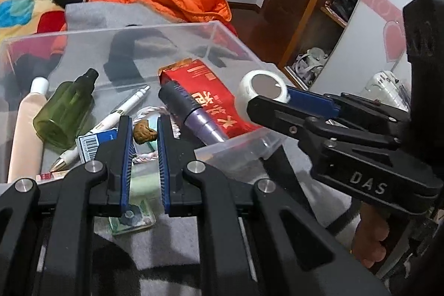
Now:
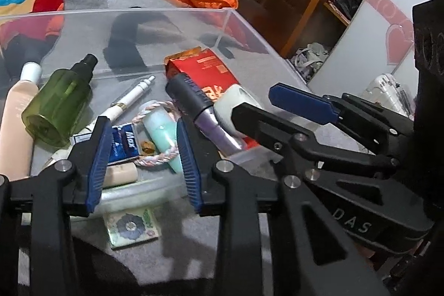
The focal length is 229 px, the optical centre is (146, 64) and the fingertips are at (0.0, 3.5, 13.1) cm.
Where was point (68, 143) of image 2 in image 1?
[74, 144]
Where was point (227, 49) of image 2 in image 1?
[219, 59]
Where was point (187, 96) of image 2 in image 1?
[177, 101]
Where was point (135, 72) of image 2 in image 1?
[133, 83]
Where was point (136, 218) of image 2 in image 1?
[134, 207]
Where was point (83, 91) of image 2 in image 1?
[86, 101]
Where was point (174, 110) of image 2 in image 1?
[167, 113]
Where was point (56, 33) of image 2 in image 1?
[60, 51]
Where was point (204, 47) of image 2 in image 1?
[195, 58]
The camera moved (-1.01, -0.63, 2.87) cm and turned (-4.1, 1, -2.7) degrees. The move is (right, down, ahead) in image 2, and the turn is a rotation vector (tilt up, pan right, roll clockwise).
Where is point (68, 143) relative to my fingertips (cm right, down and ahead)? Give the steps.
Same point in image 1: (74, 144)
Lens distortion: significant, but it mostly cancels in the depth
With the camera's turn undone = (74, 144) rotated by (4.1, -1, 2.7) degrees = (68, 123)
Disparity in y = 123 - 143 = -20 px
Pixels from centre = 123 - 64 = 59 px
Depth = (focal length · move down - pixels from centre · move ahead) / disparity = (229 · (-0.63) - 59 · 2.87) / (-20) = (-144.27 - 169.33) / (-20) = -313.6 / (-20) = 15.7 cm
Right of the camera ≈ -5.8 cm
Down from the camera ≈ 5.9 cm
From the fingertips = (right, down, depth) - fingertips = (-5.8, 5.9, 15.7) - (0.0, 3.5, 13.1) = (-5.8, 2.4, 2.6) cm
Between the fingers? no
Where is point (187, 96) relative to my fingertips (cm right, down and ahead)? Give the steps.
Same point in image 1: (177, 101)
Lens distortion: small
With the camera's turn undone = (177, 101) rotated by (4.1, -1, 2.7) degrees = (171, 86)
Disparity in x = 171 - 187 = -16 px
Pixels from centre = 171 - 146 = 25 px
Depth = (focal length · move right - pixels from centre · move ahead) / disparity = (229 · (-1.01) - 25 · 2.87) / (-16) = (-231.29 - 71.75) / (-16) = -303.04 / (-16) = 18.9 cm
Right of the camera = (x - centre x) · depth / focal length = (187 - 146) · 18.9 / 229 = 3.4 cm
Down from the camera = (y - centre y) · depth / focal length = (96 - 64) · 18.9 / 229 = 2.6 cm
From the fingertips = (right, down, depth) - fingertips = (3.4, 2.6, 18.9) - (0.0, 3.5, 13.1) = (3.4, -0.9, 5.8) cm
Between the fingers? no
